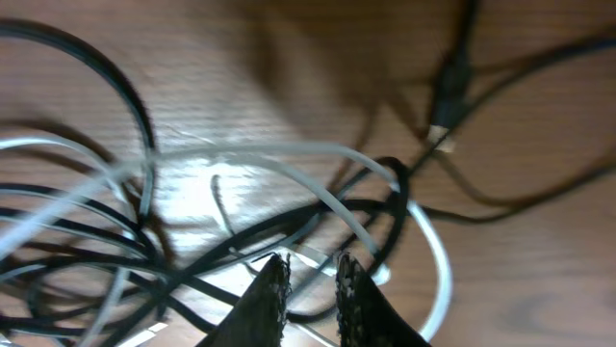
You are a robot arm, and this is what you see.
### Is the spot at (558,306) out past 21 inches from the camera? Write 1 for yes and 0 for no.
0

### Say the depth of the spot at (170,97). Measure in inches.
5.0

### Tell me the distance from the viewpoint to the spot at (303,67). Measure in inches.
5.1

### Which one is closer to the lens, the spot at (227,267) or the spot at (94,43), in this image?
spot at (94,43)

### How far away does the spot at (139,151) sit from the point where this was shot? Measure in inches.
5.3

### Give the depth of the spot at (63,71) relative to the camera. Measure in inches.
4.6

